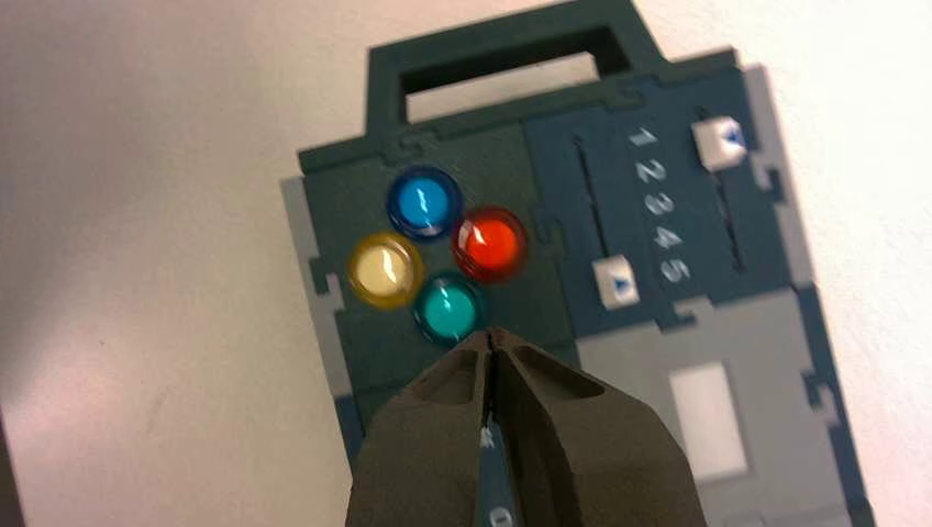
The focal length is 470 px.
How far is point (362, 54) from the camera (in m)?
0.297
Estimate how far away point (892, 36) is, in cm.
29.1
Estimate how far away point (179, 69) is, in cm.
29.8
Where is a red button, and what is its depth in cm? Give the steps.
Position in the image: (489, 244)
Endpoints: (489, 206), (489, 282)
Apparent size = 282 - 206 = 76 px
Physical size ≈ 3.3 cm
Depth = focal length * physical size / apparent size = 470 * 3.3 / 76 = 20.4 cm
